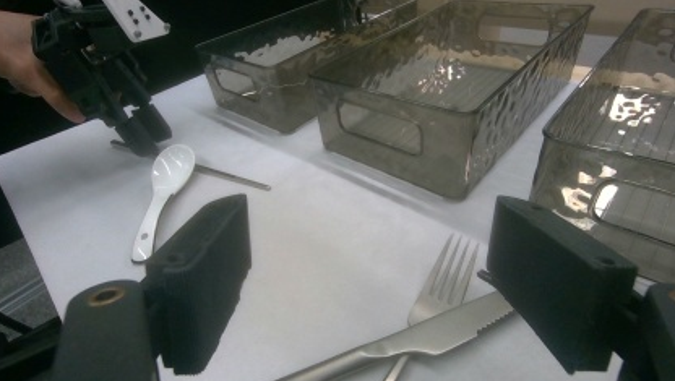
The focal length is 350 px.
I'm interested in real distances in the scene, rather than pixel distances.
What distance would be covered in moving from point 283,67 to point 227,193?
0.133 m

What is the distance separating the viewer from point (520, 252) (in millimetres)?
89

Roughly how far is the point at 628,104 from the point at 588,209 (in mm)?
223

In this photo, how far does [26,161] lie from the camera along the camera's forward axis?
41.4 cm

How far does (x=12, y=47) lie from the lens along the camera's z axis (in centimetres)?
29.0

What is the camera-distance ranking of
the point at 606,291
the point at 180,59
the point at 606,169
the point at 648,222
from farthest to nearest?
1. the point at 180,59
2. the point at 648,222
3. the point at 606,169
4. the point at 606,291

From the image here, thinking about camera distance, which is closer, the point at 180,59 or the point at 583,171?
the point at 583,171

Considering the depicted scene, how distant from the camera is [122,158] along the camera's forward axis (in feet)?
1.287

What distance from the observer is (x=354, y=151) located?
32.0 centimetres

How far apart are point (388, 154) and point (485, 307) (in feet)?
0.460

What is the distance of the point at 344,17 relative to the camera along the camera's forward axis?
0.562 metres

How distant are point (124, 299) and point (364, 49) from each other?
333mm

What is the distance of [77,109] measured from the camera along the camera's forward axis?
0.311 metres

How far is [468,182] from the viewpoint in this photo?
0.262 meters

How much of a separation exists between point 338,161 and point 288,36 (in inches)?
10.49

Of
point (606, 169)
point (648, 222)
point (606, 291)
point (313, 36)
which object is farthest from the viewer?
point (313, 36)

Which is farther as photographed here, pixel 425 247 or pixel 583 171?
pixel 425 247

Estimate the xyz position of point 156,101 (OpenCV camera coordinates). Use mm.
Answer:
(-259, -128, 503)

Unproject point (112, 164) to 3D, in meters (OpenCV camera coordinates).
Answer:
(-0.245, -0.028, 0.383)

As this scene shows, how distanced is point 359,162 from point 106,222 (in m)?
0.231

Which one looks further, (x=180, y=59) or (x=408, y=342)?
(x=180, y=59)

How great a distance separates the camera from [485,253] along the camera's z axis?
23.3cm

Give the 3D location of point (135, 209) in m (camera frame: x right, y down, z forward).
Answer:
(-0.182, 0.018, 0.317)
